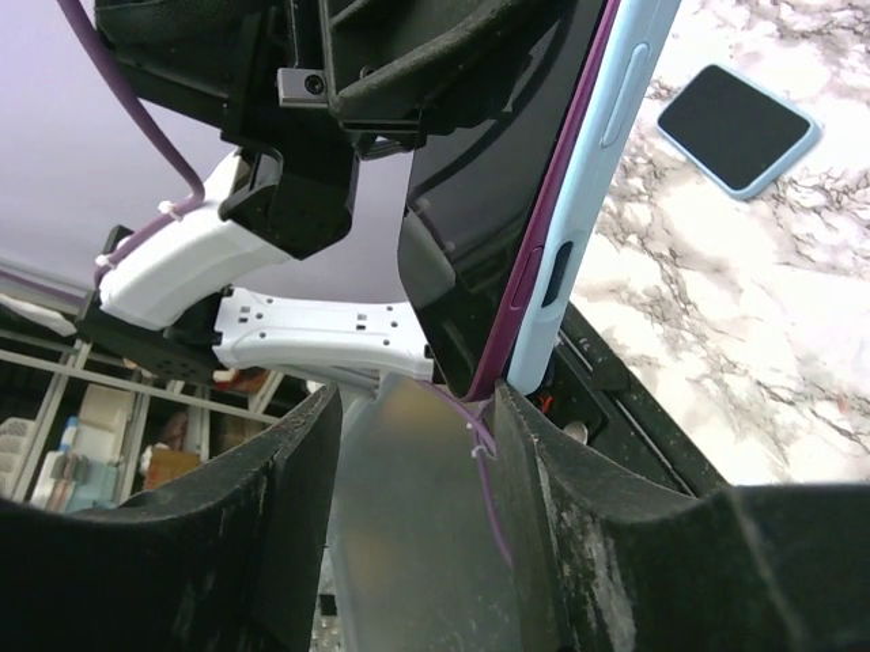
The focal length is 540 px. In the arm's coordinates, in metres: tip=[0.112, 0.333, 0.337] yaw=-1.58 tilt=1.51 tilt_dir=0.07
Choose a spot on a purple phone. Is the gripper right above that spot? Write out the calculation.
Purple phone: pixel (487, 179)
Spot straight below the gripper: (865, 547)
Offset right in the image ~ 0.050 m, after correcting for the viewing angle (in raw pixels, the point is left of the landing spot)
Offset up in the image ~ 0.033 m
Image right, in the arm's axes = (cos(yaw), sin(yaw)) = (cos(-1.58), sin(-1.58)) = (-0.009, -1.000)
Image up, in the arm's axes = (-sin(yaw), cos(yaw)) = (1.000, -0.009)
Move = offset right * image right + offset up * image up = 0.050 * (-0.009, -1.000) + 0.033 * (1.000, -0.009) = (0.033, -0.050) m
Target = tip + move = (0.112, 0.333) + (0.033, -0.050) = (0.145, 0.283) m
Length of the move = sqrt(0.033**2 + (-0.050)**2) = 0.060 m
Lined up (within 0.02 m)? 0.060 >= 0.02, so no
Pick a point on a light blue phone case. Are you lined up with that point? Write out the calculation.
Light blue phone case: pixel (639, 34)
Spot straight below the gripper: (865, 547)
Offset right in the image ~ 0.096 m, after correcting for the viewing angle (in raw pixels, the point is left of the landing spot)
Offset up in the image ~ 0.017 m
Image right, in the arm's axes = (cos(yaw), sin(yaw)) = (cos(-1.58), sin(-1.58)) = (-0.009, -1.000)
Image up, in the arm's axes = (-sin(yaw), cos(yaw)) = (1.000, -0.009)
Move = offset right * image right + offset up * image up = 0.096 * (-0.009, -1.000) + 0.017 * (1.000, -0.009) = (0.016, -0.096) m
Target = tip + move = (0.112, 0.333) + (0.016, -0.096) = (0.128, 0.237) m
Length of the move = sqrt(0.016**2 + (-0.096)**2) = 0.097 m
Lined up (within 0.02 m)? 0.097 >= 0.02, so no
